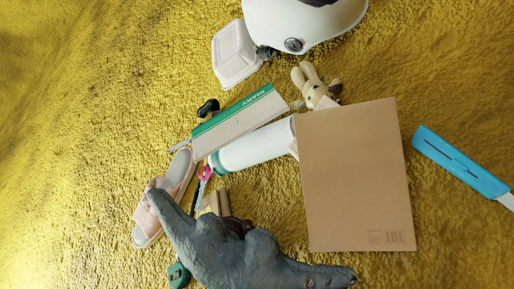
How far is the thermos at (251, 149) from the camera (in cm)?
72.9
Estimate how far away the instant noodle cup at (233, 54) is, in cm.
91.9
